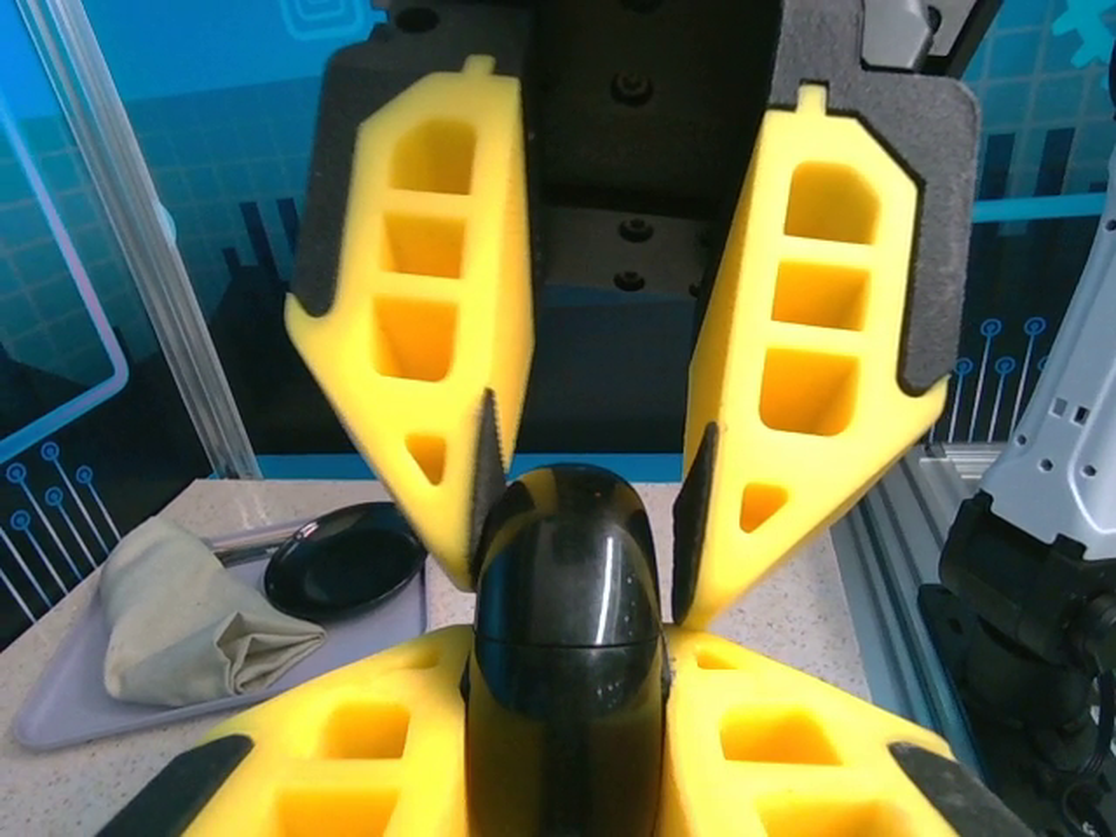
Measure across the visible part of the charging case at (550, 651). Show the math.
Physical size ≈ 1.9 cm
Edges: (475, 651), (666, 651)
Size in pixels = 666 − 475 = 191 px
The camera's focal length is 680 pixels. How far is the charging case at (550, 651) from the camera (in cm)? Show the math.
Distance from the camera = focal length × physical size ÷ size in pixels = 680 × 1.9 ÷ 191 = 6.8 cm
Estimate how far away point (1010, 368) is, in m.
0.637
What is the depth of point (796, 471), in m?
0.076
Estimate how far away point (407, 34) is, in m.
0.088
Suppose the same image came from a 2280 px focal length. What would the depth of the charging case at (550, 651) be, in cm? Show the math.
Distance from the camera = focal length × physical size ÷ size in pixels = 2280 × 1.9 ÷ 191 = 22.7 cm
